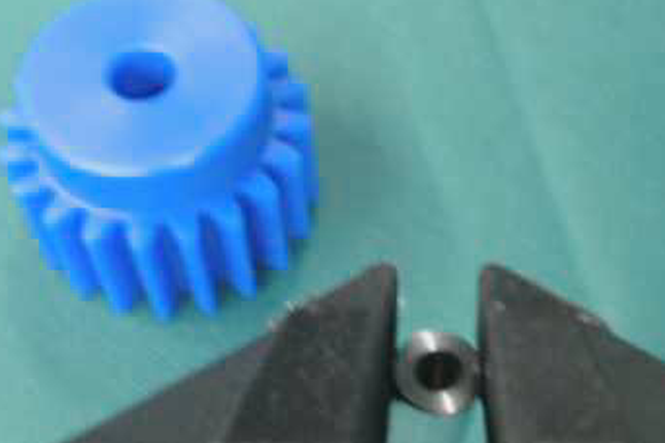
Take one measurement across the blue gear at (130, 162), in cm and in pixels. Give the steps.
Real span ≈ 6.2 cm
Endpoints: (24, 208), (303, 89)
Span in the image = √((303 − 24)² + (208 − 89)²) = 303 px
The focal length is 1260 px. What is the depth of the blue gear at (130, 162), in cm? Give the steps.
Depth = focal length × real span ÷ span in the image = 1260 × 6.2 ÷ 303 = 25.8 cm
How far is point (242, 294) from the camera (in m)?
0.275
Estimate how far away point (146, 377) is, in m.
0.266
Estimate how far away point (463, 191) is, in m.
0.291
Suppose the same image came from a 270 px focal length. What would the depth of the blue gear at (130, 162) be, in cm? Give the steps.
Depth = focal length × real span ÷ span in the image = 270 × 6.2 ÷ 303 = 5.5 cm
